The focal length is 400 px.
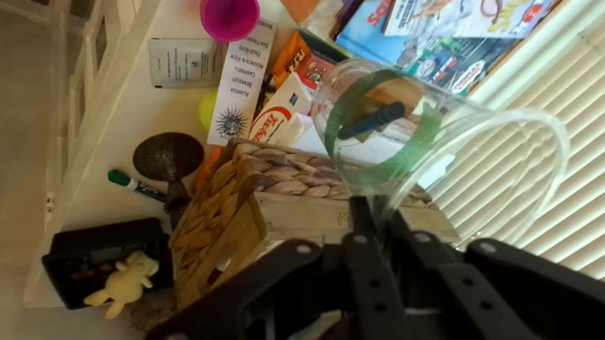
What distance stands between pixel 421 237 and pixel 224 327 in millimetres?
70

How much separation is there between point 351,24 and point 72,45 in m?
1.091

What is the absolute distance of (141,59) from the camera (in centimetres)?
43.1

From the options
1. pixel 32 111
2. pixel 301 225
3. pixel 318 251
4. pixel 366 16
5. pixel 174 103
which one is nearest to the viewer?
pixel 318 251

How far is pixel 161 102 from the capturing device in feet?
1.583

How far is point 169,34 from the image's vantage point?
0.423 meters

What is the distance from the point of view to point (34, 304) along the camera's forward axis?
72.0 centimetres

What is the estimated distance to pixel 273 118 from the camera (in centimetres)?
45.3

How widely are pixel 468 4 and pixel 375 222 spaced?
412 mm

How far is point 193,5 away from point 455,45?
32.2 cm

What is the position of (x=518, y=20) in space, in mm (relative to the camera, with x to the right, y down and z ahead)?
(276, -192, 510)

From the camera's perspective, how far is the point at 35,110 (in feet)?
3.433

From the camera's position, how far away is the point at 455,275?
100 mm

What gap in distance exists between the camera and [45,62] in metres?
1.191

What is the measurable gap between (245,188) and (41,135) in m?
0.889

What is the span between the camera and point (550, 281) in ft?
0.341

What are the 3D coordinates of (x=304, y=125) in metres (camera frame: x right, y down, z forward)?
(0.002, -0.048, 0.426)

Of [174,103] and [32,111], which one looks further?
[32,111]

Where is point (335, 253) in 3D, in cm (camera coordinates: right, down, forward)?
(1.1, 2.7, 12.9)

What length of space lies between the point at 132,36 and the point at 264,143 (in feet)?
0.618

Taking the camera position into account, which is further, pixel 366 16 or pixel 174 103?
pixel 174 103

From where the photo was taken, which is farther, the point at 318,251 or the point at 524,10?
the point at 524,10

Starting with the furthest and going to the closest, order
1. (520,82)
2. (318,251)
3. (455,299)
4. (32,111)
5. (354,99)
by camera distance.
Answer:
1. (32,111)
2. (520,82)
3. (354,99)
4. (318,251)
5. (455,299)
